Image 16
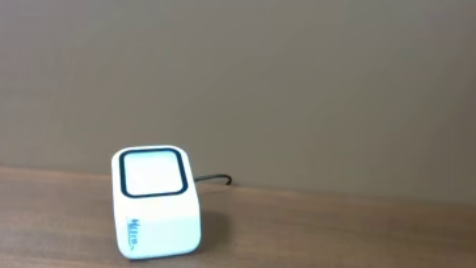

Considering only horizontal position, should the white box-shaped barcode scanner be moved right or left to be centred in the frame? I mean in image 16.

right

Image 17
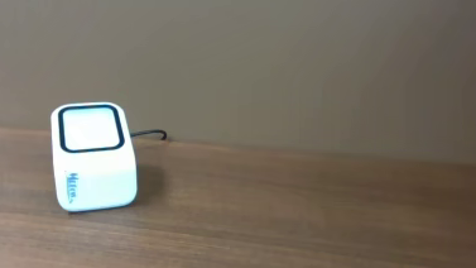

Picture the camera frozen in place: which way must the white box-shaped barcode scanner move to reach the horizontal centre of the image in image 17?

right

